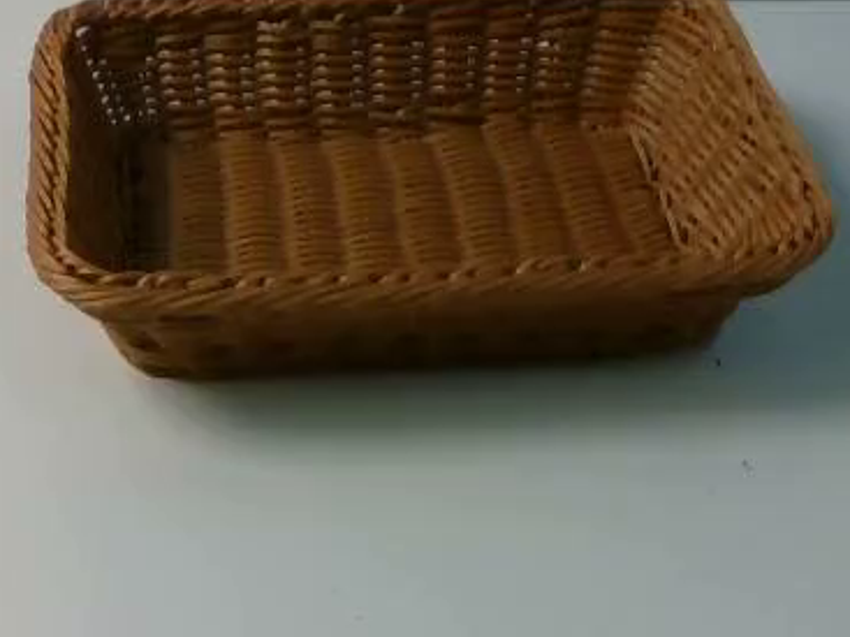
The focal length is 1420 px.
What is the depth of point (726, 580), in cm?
49.8
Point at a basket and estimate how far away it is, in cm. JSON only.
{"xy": [411, 286], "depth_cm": 49.5}
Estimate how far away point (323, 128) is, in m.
0.656
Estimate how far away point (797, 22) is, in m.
0.747
